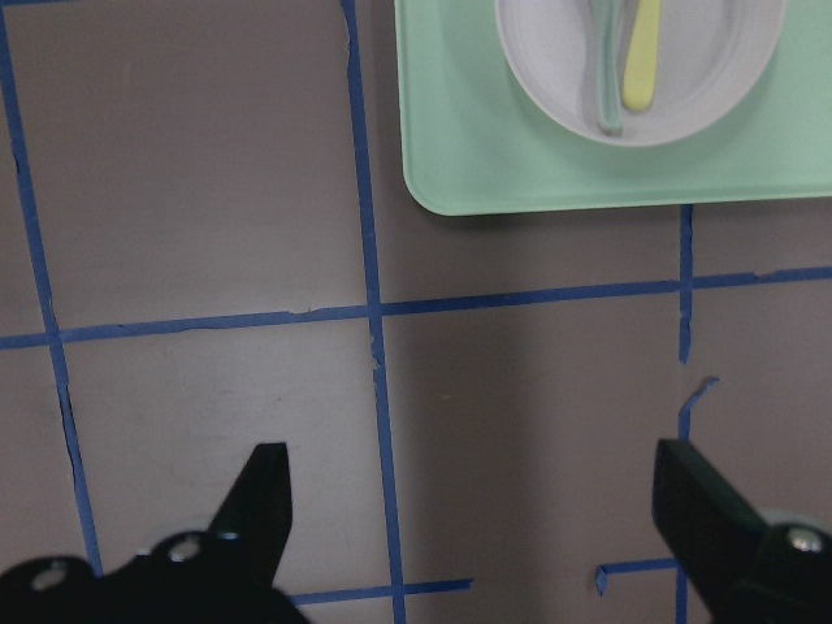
1. sideways move needed to align with the plate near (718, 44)?
(A) right by 19.0 centimeters
(B) left by 19.0 centimeters
A
2. remaining gripper advance to the plate?
(A) 32.0 centimeters
(B) 59.3 centimeters
A
